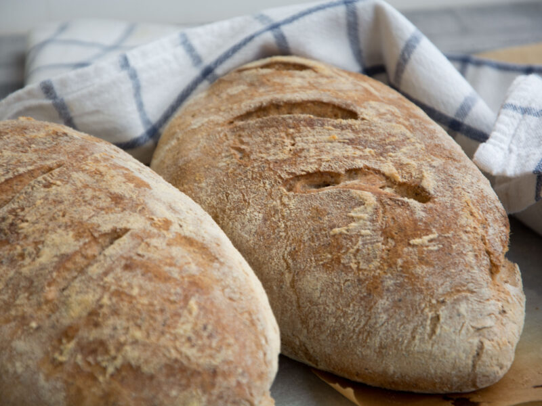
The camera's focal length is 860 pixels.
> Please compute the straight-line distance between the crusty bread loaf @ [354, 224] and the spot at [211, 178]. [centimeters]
9.6
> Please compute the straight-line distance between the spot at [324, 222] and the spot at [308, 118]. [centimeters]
8.3
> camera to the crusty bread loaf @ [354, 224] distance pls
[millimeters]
477
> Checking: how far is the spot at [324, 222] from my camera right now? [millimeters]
482
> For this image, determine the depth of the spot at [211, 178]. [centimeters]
52.0
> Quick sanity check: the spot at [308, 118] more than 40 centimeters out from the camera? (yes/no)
Yes.
